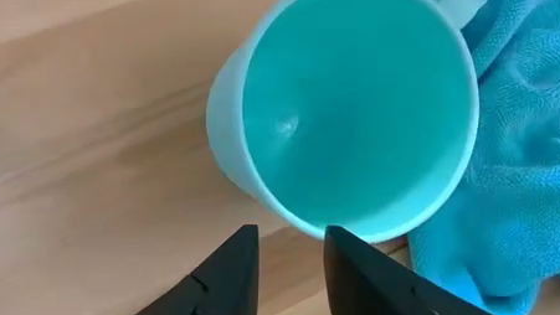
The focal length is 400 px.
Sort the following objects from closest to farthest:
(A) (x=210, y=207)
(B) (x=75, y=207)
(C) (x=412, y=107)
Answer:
(C) (x=412, y=107)
(B) (x=75, y=207)
(A) (x=210, y=207)

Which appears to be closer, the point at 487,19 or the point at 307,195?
the point at 307,195

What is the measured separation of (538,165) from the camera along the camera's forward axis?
0.733ft

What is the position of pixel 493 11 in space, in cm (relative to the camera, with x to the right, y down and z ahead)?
(11.9, -8.1, 23.2)

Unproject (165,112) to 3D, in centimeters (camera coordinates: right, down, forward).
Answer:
(-5.9, -2.3, 20.5)

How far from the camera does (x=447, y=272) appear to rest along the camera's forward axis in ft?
0.774

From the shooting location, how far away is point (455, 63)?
0.152 meters

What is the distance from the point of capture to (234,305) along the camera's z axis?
0.212ft

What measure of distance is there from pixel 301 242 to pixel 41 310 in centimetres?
13.9

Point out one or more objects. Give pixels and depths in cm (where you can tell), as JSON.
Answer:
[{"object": "teal cloth", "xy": [550, 160], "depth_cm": 22.5}, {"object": "light turquoise mug", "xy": [352, 104]}]

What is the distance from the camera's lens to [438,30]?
15.0 centimetres

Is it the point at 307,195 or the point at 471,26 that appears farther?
the point at 471,26

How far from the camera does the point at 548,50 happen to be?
0.802ft

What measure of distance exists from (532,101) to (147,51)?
20.6 centimetres

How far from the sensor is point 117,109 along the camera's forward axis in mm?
198

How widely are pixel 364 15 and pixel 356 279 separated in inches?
4.45

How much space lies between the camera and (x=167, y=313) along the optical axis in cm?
6.0
